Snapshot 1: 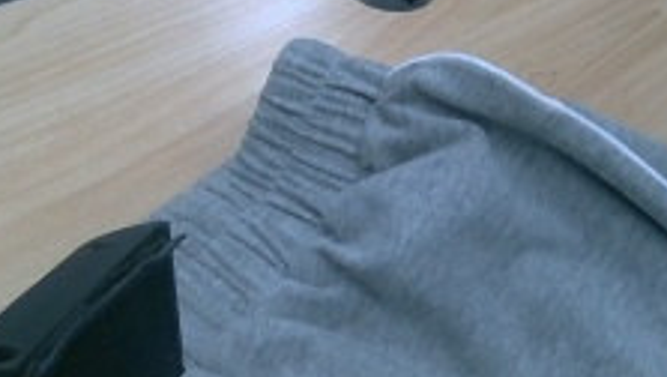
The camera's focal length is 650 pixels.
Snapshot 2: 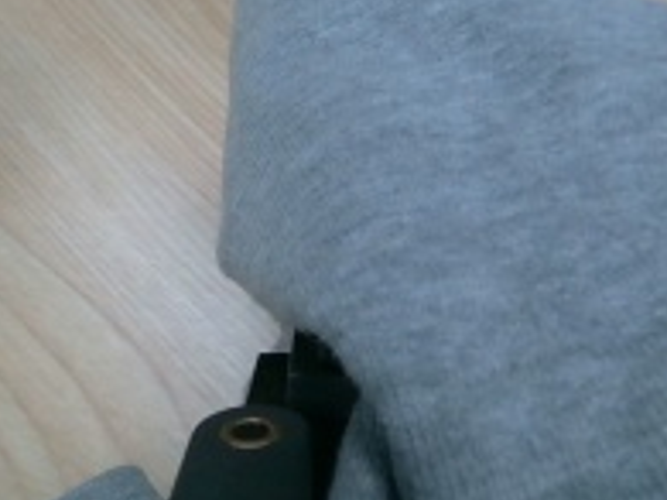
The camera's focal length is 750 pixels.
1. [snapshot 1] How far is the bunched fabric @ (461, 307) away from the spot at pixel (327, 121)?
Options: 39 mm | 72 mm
72 mm
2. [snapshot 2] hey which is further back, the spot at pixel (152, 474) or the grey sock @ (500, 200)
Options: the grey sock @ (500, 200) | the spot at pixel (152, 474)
the spot at pixel (152, 474)
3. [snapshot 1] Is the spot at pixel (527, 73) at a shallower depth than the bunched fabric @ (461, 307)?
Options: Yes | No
No
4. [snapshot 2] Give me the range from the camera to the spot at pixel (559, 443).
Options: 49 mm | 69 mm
69 mm
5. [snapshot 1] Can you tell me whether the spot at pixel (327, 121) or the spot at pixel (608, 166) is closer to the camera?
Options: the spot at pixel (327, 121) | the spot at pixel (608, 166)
the spot at pixel (608, 166)
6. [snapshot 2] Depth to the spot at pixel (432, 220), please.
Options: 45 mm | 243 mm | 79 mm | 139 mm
79 mm
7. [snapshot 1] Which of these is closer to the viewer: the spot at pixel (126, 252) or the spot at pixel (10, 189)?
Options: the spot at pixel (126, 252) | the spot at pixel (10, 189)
the spot at pixel (126, 252)
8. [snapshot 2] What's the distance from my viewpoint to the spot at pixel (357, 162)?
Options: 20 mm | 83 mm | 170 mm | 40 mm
83 mm
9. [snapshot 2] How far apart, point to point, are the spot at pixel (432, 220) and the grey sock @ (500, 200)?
8 mm.
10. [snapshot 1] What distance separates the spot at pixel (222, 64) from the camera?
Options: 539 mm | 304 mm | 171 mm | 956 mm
304 mm
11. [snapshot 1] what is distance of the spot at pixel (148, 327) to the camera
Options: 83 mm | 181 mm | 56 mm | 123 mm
83 mm
